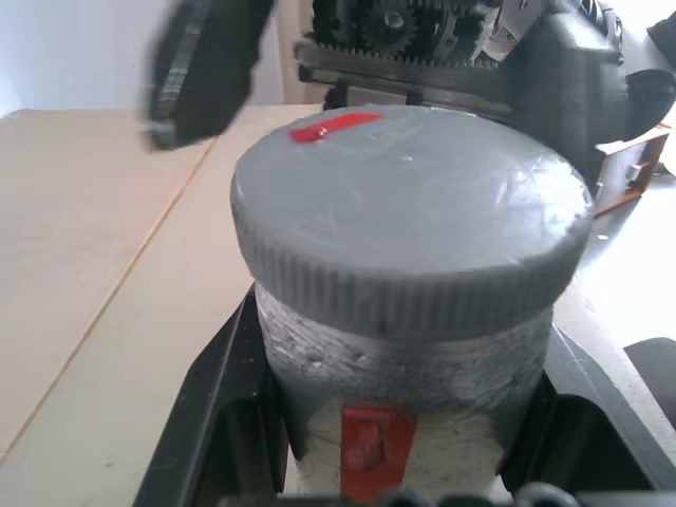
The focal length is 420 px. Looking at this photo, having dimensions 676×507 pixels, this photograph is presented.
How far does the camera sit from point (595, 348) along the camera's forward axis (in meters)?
0.277

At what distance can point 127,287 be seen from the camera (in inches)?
13.49

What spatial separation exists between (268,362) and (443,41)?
99mm

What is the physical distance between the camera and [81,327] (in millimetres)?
308

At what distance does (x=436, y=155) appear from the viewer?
0.200 feet

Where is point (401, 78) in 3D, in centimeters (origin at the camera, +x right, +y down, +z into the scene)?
(1.8, -5.1, 12.0)

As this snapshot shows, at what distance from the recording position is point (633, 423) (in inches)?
2.28

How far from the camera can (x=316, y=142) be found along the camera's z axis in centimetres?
6.4

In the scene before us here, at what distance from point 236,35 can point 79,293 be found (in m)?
0.325

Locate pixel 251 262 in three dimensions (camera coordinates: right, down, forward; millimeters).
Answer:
(-12, 1, 56)

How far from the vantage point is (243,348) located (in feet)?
0.219

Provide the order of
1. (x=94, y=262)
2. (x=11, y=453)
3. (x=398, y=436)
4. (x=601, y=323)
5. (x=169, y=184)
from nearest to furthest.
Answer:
1. (x=398, y=436)
2. (x=11, y=453)
3. (x=601, y=323)
4. (x=94, y=262)
5. (x=169, y=184)

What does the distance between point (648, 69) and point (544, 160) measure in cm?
26.3

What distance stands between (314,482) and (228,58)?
0.085m

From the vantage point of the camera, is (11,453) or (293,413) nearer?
(293,413)

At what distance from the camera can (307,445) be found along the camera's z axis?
6.7 centimetres

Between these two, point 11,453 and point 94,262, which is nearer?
point 11,453

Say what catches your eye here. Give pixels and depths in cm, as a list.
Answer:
- jar (401, 370): 5.4 cm
